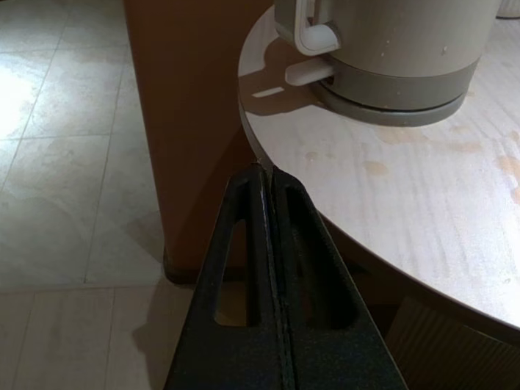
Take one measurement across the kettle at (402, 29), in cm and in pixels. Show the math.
Physical size ≈ 16.3 cm
Opposite edges: (277, 29), (490, 29)
Apparent size = 490 - 277 = 213 px
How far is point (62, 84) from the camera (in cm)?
176.8
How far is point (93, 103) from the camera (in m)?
1.683
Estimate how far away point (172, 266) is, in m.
1.158
